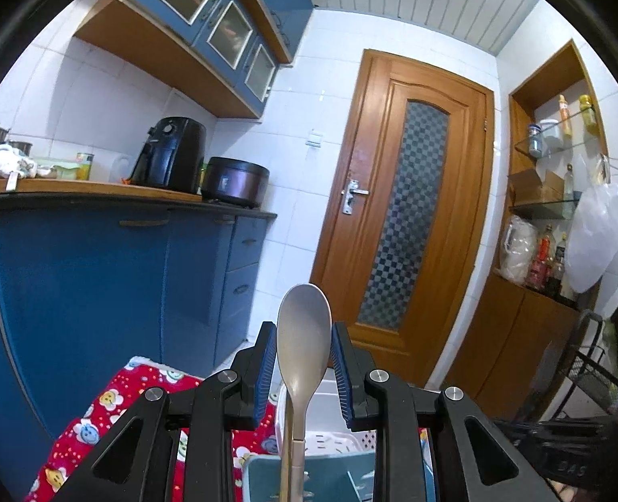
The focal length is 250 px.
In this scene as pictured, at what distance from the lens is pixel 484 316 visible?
946 millimetres

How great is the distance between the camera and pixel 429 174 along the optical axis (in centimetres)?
115.7

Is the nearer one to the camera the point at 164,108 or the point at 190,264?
the point at 190,264

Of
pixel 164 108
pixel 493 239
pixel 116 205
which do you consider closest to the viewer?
pixel 116 205

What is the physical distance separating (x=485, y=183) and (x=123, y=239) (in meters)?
1.575

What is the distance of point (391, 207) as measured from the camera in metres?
1.206

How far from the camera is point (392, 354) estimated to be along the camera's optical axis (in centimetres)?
126.6

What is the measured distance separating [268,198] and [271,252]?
293mm

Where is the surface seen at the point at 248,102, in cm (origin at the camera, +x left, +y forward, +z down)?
(30.4, 107.8, -76.2)

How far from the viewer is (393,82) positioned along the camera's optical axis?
1.116 m

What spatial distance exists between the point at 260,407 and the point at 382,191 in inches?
49.03

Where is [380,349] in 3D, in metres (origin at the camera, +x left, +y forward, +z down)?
(-0.405, 1.274, 0.547)

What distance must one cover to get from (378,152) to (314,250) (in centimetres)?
61.8

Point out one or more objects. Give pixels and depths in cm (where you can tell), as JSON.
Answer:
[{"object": "grey spoon", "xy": [304, 343], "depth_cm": 11.2}, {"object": "light blue utensil holder", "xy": [331, 480]}]

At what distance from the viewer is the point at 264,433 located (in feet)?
0.773

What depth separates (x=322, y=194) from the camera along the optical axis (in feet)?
4.177

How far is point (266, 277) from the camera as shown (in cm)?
136.8
